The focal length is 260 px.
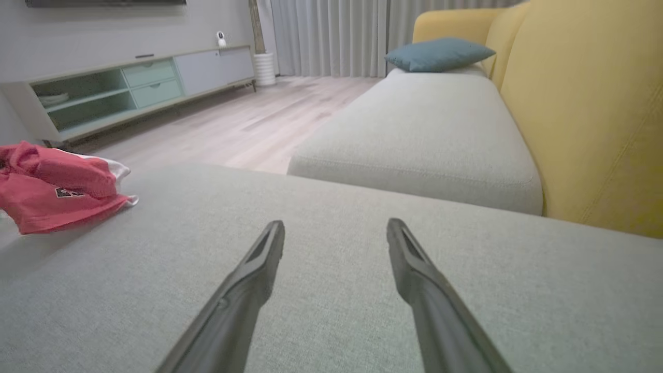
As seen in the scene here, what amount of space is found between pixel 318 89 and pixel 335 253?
3002mm

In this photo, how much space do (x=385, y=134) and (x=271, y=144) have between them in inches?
44.98

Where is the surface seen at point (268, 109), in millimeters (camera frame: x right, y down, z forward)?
(-585, -893, 2325)

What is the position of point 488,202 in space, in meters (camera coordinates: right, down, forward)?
(0.296, -0.009, 0.479)

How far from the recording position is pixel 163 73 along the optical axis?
2017 millimetres

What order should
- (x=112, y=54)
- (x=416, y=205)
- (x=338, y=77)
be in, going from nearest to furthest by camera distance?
(x=416, y=205) < (x=112, y=54) < (x=338, y=77)

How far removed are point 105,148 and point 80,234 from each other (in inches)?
76.05

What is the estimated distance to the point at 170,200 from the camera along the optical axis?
1.317 ft

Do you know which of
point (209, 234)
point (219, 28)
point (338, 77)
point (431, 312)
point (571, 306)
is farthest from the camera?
point (338, 77)

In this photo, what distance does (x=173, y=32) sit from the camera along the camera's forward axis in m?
2.33

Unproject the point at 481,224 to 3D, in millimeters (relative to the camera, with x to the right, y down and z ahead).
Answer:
(183, 21, 310)

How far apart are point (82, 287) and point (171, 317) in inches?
5.18

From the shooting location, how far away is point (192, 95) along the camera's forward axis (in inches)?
90.05

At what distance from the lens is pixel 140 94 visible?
1.89 meters

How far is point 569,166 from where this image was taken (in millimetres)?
436

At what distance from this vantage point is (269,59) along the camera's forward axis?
122.98 inches

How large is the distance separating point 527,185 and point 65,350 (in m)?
0.68

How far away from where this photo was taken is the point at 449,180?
1.634 ft

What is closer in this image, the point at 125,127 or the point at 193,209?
the point at 193,209

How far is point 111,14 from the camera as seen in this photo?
6.095 feet

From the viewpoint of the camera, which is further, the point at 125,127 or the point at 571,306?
the point at 125,127

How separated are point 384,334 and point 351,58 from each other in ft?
12.74

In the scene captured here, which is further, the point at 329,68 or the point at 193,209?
the point at 329,68
